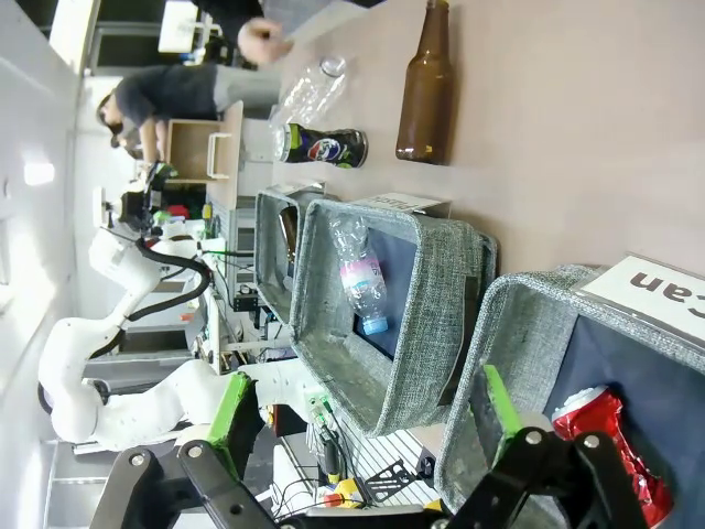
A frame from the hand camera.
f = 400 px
<question>Roughly how far is the spot at [85, 50] from the spot at [111, 218] in the actual scene?</question>
<answer>4972mm</answer>
<question>The spot at [85, 50] is how far from the camera?</question>
<answer>3694mm</answer>
<question>Which is more close to camera, the spot at [283, 138] or the spot at [116, 505]?</question>
<answer>The spot at [116, 505]</answer>
<question>Compare the spot at [111, 218] with the spot at [538, 85]: which one is closer to the camera?</question>
<answer>The spot at [538, 85]</answer>
<question>Check which of the spot at [296, 183] and the spot at [498, 391] is farther from the camera.</question>
<answer>The spot at [296, 183]</answer>
<question>dist the spot at [498, 391] to the spot at [283, 138]?</question>
<answer>498mm</answer>
<question>The spot at [116, 505] is how far from the spot at [538, 85]?</question>
<answer>399mm</answer>
